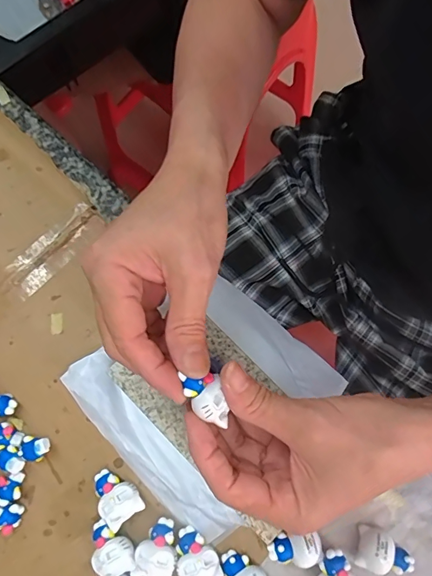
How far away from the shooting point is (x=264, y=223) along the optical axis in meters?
0.46

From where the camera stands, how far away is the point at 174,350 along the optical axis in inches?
8.40

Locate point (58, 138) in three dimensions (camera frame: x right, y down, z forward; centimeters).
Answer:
(-12.3, -11.4, 36.1)

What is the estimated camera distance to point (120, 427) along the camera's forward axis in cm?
27.8

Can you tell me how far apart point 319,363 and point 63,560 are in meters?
0.21

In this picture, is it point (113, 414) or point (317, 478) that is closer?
point (317, 478)

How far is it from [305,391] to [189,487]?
100 millimetres

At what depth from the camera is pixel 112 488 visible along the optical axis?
26.1 cm

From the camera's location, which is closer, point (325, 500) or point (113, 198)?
point (325, 500)

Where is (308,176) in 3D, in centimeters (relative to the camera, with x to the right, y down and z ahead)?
(9.4, -10.8, 44.7)

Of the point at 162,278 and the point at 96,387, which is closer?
the point at 162,278

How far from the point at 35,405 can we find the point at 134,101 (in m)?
0.91

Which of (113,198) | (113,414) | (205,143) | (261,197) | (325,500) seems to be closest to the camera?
(325,500)

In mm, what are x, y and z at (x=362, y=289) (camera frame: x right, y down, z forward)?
(150, 4, 436)

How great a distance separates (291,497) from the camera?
0.20m

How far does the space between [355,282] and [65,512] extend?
13.00 inches

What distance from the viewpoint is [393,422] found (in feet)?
0.66

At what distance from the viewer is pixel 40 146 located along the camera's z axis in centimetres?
35.8

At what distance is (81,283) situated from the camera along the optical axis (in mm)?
321

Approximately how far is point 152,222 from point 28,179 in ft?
0.59

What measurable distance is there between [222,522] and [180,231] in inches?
7.18

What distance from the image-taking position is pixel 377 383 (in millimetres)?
496

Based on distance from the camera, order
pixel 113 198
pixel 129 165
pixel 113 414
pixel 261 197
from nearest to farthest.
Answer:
pixel 113 414, pixel 113 198, pixel 261 197, pixel 129 165
